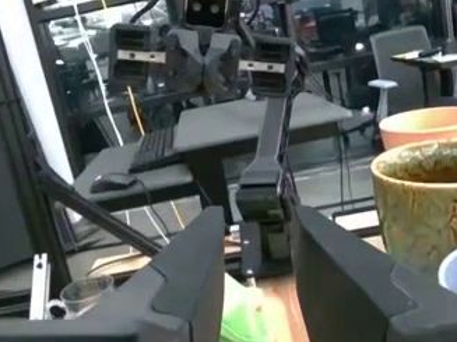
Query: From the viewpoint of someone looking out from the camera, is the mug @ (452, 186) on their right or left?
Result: Right.
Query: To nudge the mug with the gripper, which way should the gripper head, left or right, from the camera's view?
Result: Right.
